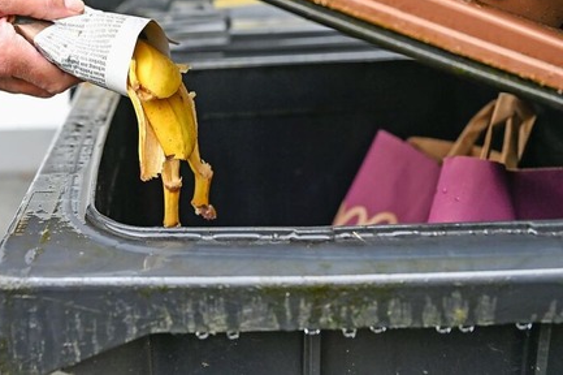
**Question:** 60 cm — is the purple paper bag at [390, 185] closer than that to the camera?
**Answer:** no

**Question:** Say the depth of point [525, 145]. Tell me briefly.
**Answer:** 119.8 cm or so.

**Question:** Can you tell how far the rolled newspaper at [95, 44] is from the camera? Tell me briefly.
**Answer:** The rolled newspaper at [95, 44] sits about 94.7 cm away.

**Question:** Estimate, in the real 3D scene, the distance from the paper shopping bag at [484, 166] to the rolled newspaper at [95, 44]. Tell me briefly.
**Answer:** My estimate is 37.9 cm.

